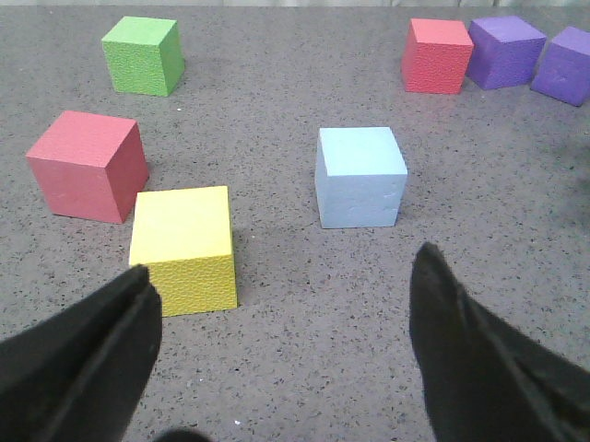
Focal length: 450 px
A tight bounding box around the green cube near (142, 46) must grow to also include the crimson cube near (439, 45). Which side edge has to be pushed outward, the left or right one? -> right
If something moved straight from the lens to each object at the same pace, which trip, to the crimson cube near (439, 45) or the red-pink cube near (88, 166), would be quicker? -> the red-pink cube
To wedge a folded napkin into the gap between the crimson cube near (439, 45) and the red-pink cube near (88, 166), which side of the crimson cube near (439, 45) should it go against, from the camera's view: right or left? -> left
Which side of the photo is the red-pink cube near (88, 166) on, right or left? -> left
